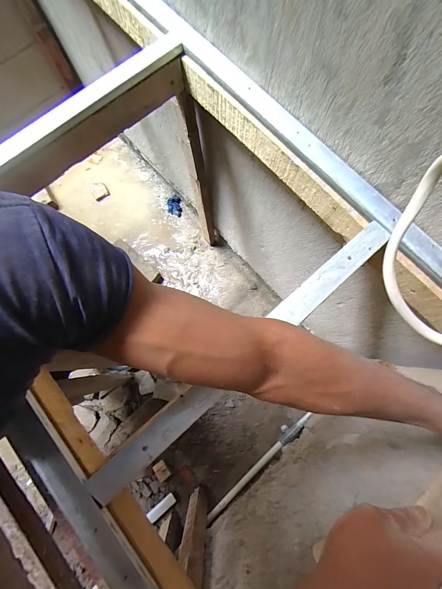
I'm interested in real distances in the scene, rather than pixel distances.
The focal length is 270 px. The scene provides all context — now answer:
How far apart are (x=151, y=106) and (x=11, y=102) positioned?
45.53 inches

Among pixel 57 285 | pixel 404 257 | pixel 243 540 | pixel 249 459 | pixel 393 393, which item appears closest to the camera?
pixel 57 285

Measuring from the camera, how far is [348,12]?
0.924 feet

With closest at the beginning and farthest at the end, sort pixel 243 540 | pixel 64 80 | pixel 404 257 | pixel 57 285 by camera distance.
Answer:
pixel 57 285
pixel 404 257
pixel 243 540
pixel 64 80

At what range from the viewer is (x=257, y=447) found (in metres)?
1.108

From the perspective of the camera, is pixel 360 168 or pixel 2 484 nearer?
pixel 360 168

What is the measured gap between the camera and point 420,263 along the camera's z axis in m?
0.379

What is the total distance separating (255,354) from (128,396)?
111.4 cm

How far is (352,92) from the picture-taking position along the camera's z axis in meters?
0.335

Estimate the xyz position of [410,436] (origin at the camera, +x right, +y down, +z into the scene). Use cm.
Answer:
(38.8, 29.0, 54.4)

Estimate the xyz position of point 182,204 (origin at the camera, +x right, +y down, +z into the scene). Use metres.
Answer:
(-0.207, -0.484, 1.427)

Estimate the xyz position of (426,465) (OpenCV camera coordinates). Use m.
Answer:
(0.357, 0.298, 0.463)

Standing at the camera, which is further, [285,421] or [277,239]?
[285,421]

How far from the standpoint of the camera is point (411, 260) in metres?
0.381

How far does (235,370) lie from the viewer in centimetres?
24.3

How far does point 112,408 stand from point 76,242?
119.4 centimetres

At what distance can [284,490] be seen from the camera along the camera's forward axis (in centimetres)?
72.4

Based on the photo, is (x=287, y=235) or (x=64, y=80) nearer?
(x=287, y=235)

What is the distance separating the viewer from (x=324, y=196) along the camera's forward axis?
16.96 inches

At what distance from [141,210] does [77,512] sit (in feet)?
4.572

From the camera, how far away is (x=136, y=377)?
121.3 cm

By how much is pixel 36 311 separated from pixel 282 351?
209mm

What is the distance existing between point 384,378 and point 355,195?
0.265 meters
